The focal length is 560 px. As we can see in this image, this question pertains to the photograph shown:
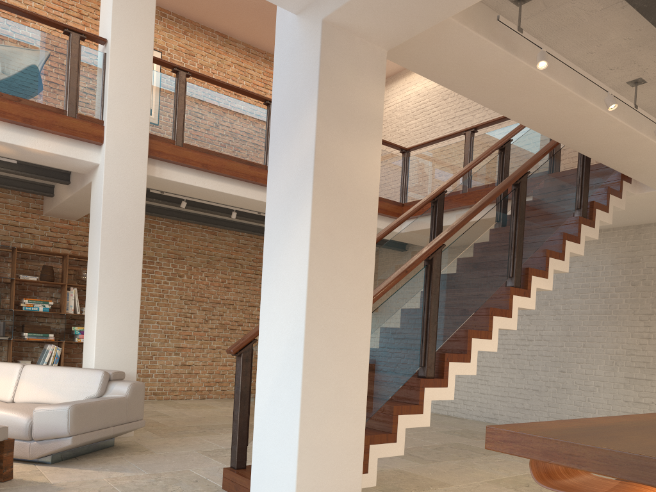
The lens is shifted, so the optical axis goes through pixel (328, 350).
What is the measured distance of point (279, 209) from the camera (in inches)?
119

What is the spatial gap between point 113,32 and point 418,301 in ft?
14.5

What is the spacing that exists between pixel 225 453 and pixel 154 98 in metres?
3.94

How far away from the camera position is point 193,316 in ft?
31.6

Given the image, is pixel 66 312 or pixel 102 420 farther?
pixel 66 312

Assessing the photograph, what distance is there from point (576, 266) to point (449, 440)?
3123 mm

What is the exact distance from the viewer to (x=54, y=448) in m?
4.49

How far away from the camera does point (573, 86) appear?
365cm

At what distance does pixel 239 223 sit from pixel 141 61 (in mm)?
3536

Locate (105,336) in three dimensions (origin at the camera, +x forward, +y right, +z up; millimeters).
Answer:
(5815, -2318, 140)

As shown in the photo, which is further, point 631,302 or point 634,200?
point 631,302

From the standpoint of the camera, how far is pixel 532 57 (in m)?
3.36

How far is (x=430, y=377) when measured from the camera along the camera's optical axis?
405 centimetres

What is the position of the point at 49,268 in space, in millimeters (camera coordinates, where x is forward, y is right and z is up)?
(7897, -3936, 1151)

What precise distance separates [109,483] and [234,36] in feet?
28.3

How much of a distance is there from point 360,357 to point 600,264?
19.1 feet

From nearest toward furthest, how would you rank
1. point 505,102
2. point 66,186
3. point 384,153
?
point 505,102
point 66,186
point 384,153

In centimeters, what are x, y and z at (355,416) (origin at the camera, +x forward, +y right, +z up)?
(303, 15, -36)

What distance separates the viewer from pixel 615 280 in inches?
290

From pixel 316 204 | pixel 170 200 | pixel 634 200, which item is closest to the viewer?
pixel 316 204

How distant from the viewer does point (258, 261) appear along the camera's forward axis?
34.0ft

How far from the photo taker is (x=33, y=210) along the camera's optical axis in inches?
317

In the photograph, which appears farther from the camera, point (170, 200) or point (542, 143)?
point (170, 200)
